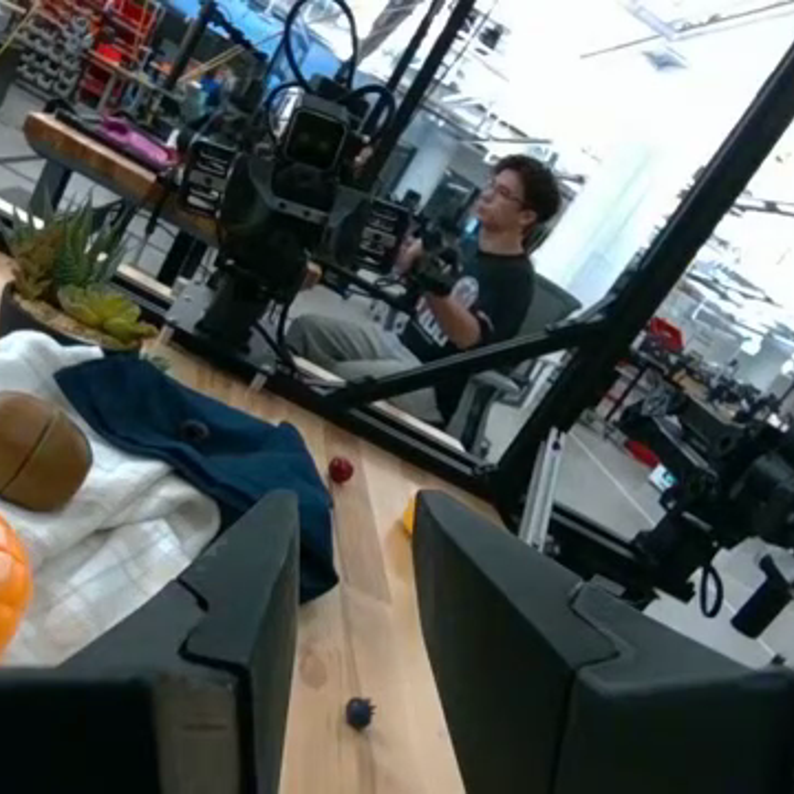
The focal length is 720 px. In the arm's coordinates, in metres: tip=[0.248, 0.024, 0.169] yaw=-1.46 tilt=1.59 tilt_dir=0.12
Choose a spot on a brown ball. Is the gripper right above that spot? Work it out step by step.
Brown ball: pixel (25, 448)
Where the gripper would land: below the picture
Gap right in the picture ≈ -0.089 m
Gap up in the picture ≈ 0.229 m
Picture right, in the arm's axes = (cos(yaw), sin(yaw)) = (cos(-1.46), sin(-1.46)) = (0.111, -0.994)
Picture up, in the arm's axes = (-sin(yaw), cos(yaw)) = (0.994, 0.111)
Move = gap right × picture right + gap up × picture up = -0.089 × (0.111, -0.994) + 0.229 × (0.994, 0.111) = (0.218, 0.114) m
New position = tip + move = (0.248, 0.024) + (0.218, 0.114) = (0.466, 0.138) m
Length of the move = √(0.218² + 0.114²) = 0.246 m
Lined up (within 0.02 m)? 0.246 ≥ 0.02, so no
